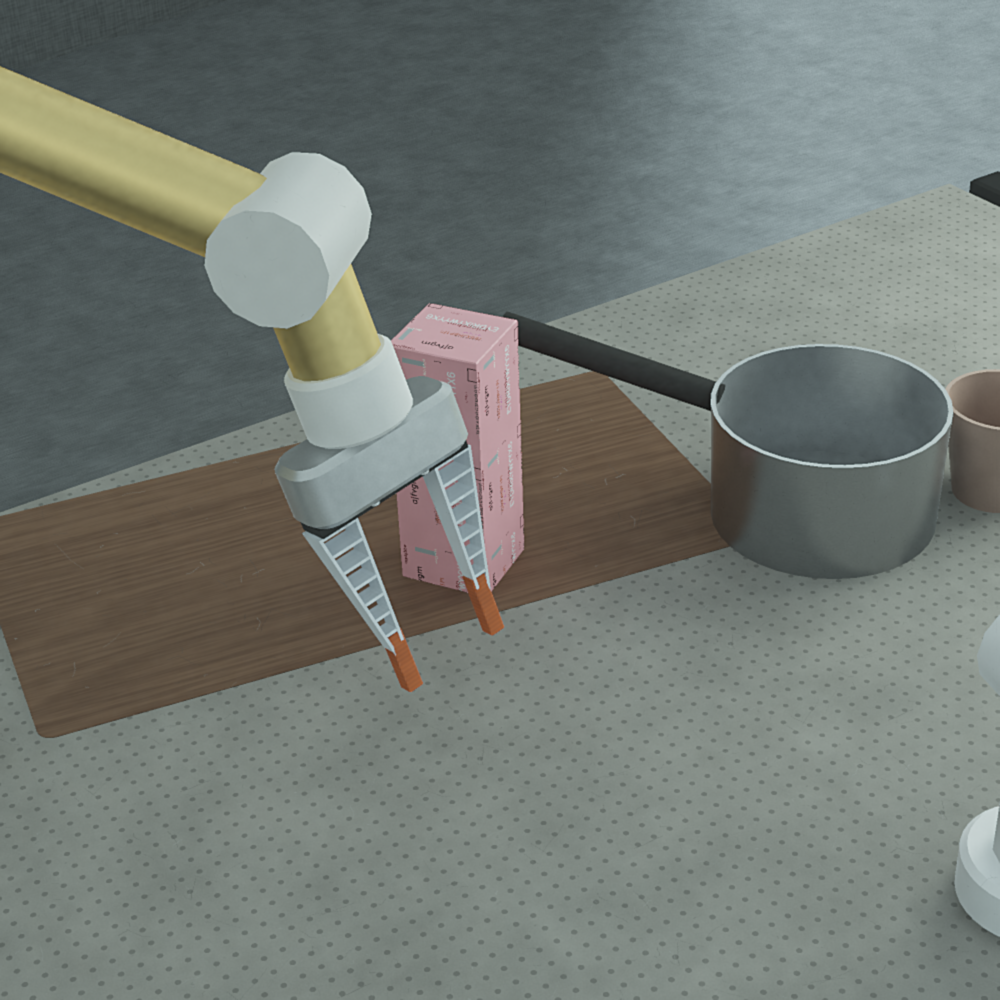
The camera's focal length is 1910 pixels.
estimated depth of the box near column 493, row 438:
4.2 feet
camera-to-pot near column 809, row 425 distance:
4.8 feet
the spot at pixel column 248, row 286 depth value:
3.2 feet
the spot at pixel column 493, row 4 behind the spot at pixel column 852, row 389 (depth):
8.9 feet
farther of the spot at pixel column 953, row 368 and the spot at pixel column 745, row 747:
The spot at pixel column 953, row 368
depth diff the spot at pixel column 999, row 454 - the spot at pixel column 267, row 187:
1.3 feet
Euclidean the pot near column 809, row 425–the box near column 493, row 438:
1.0 feet
